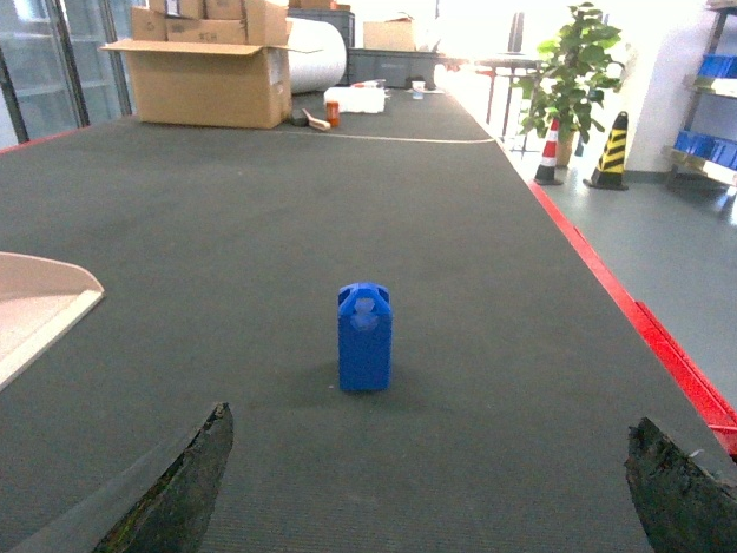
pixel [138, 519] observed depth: 6.8 centimetres
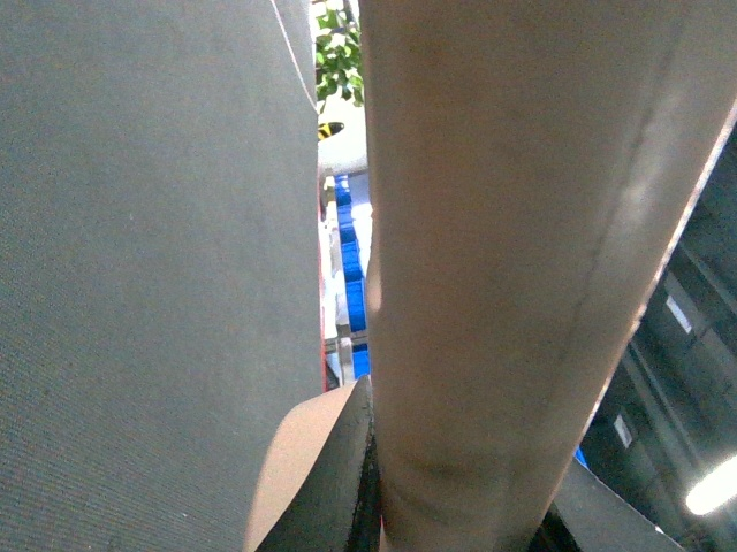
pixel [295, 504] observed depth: 6.8 centimetres
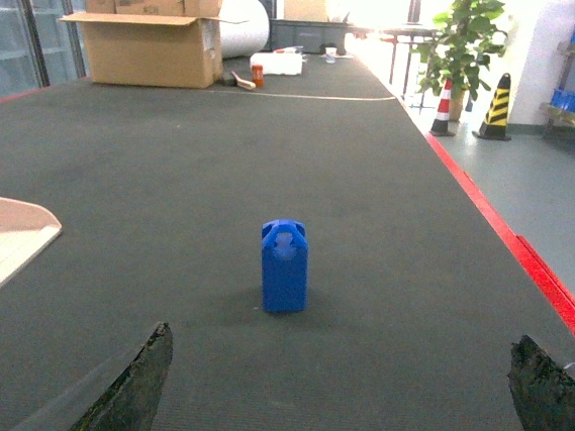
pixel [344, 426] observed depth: 30.3 centimetres
